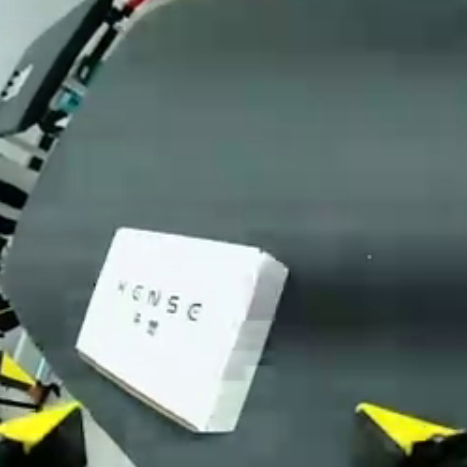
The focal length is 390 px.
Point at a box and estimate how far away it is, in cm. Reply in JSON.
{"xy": [180, 327], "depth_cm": 32.1}
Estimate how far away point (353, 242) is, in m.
0.293
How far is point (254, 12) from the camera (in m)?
0.497
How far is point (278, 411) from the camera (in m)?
0.285
